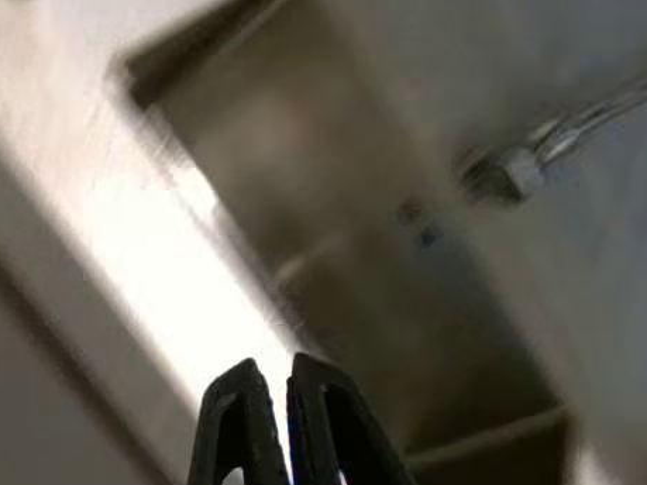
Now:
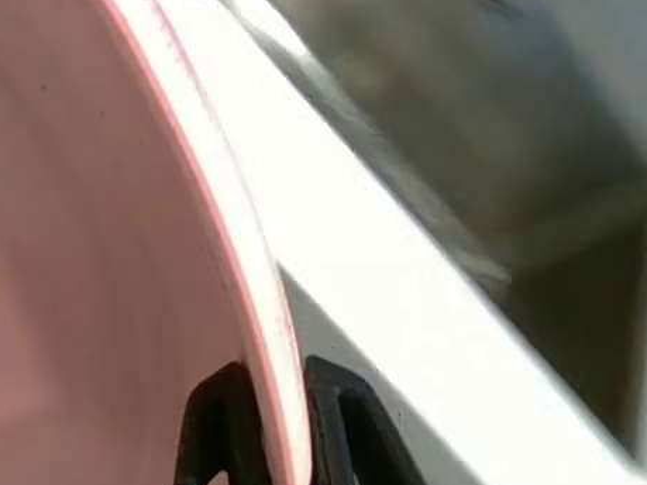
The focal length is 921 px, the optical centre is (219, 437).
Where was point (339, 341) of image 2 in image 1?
out of view
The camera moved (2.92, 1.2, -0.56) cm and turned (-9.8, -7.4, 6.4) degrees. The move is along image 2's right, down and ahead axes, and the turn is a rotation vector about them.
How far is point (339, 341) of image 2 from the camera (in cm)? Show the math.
Match in image 1: out of view, so can't triangulate
Depth by eye: about 47.6 cm
